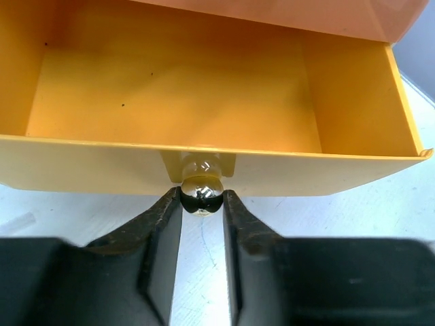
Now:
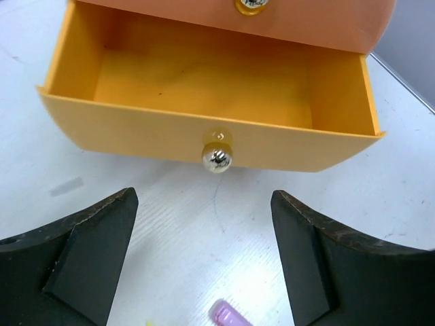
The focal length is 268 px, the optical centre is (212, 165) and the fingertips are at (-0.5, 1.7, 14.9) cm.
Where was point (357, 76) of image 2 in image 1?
[384, 74]
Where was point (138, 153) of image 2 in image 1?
[93, 191]
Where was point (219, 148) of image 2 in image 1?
[204, 183]
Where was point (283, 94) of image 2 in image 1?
[279, 99]
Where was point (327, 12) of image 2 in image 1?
out of view
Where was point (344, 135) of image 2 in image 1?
[373, 158]
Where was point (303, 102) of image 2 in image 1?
[305, 109]
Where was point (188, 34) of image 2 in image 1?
[158, 25]
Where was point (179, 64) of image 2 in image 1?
[147, 65]
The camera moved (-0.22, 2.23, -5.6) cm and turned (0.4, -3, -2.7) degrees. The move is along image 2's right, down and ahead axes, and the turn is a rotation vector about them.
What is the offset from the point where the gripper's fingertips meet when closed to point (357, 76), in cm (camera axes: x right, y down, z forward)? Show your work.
In image 1: (384, 74)
Lens distortion: small
Corrected for the turn = (384, 74) rotated by (-0.4, 3, 2.7) degrees = (408, 82)
Shift in x = 408 - 357 = 51 px
Pixels from centre = 408 - 212 = 196 px
Depth = (focal length * move right - pixels from centre * move ahead) / shift = (268 * (-0.22) - 196 * (-5.6)) / 51 = (-58.96 - (-1097.6)) / 51 = 1038.64 / 51 = 20.4 cm
Right of the camera ≈ 11.2 cm
Down from the camera ≈ -6.9 cm
Offset = (right, down, depth) - fingertips = (11.2, -6.9, 20.4) - (-0.5, 1.7, 14.9) = (11.7, -8.6, 5.5) cm
Between the fingers? no
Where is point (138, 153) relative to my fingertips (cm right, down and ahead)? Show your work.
In image 1: (93, 191)
Lens distortion: small
Corrected for the turn = (93, 191) rotated by (-0.4, 3, 2.7) degrees = (108, 187)
Shift in y = 187 - 153 = 34 px
Pixels from centre = 187 - 165 = 22 px
Depth = (focal length * move down - pixels from centre * move ahead) / shift = (268 * 2.23 - 22 * (-5.6)) / 34 = (597.64 - (-123.2)) / 34 = 720.84 / 34 = 21.2 cm
Right of the camera = (x - centre x) * depth / focal length = (138 - 212) * 21.2 / 268 = -5.9 cm
Down from the camera = (y - centre y) * depth / focal length = (153 - 165) * 21.2 / 268 = -0.9 cm
Offset = (right, down, depth) - fingertips = (-5.9, -0.9, 21.2) - (-0.5, 1.7, 14.9) = (-5.4, -2.6, 6.3) cm
Between the fingers? no
